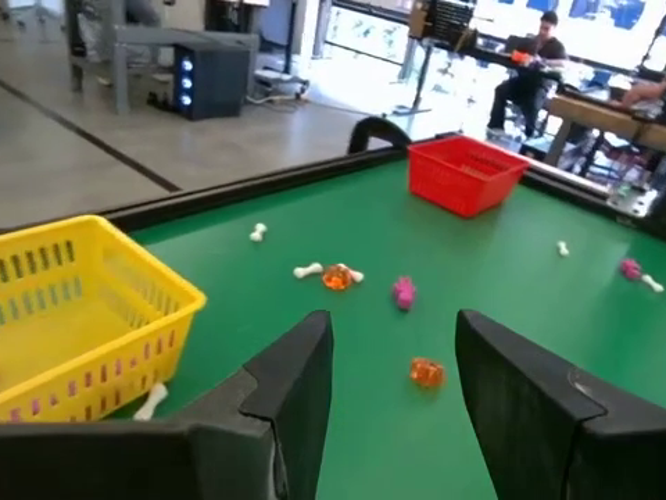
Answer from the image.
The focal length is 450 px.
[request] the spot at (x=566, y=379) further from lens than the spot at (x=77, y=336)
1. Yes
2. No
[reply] 2
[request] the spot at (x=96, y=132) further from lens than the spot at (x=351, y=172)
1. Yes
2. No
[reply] 1
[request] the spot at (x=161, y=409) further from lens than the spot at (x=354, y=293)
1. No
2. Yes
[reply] 1
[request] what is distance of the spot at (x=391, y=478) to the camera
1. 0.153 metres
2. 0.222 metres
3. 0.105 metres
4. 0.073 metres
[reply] 2
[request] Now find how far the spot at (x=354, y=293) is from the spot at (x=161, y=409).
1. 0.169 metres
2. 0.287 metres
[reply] 1
